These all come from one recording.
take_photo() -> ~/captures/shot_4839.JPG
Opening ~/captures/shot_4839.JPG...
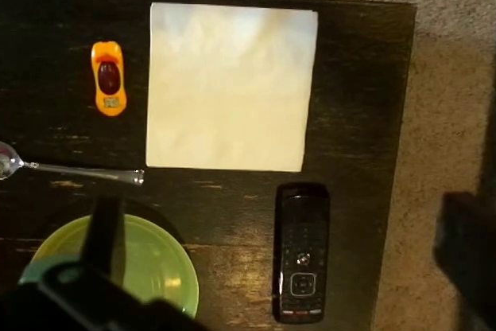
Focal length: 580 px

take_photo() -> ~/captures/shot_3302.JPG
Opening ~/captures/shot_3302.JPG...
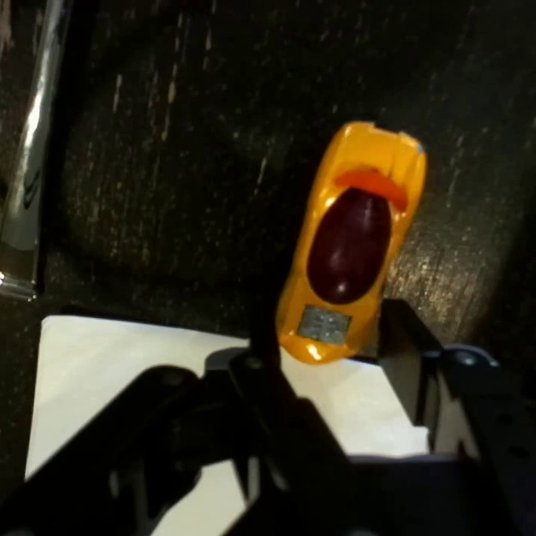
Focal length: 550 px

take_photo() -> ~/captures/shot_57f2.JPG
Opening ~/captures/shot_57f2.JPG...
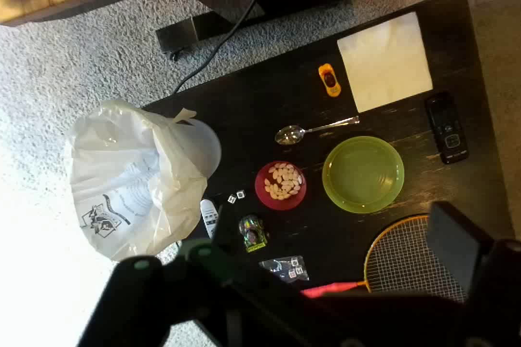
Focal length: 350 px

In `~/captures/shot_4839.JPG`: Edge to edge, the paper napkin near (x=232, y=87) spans 0.167 metres.
